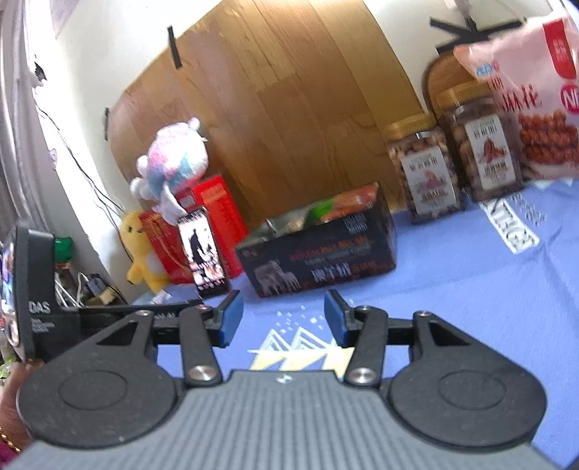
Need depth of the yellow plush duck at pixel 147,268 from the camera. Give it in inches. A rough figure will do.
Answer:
24 inches.
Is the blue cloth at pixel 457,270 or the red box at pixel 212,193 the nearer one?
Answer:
The blue cloth.
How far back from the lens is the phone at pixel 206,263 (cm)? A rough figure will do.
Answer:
47 centimetres.
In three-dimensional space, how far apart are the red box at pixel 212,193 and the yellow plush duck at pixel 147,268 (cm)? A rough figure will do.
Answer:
28 centimetres.
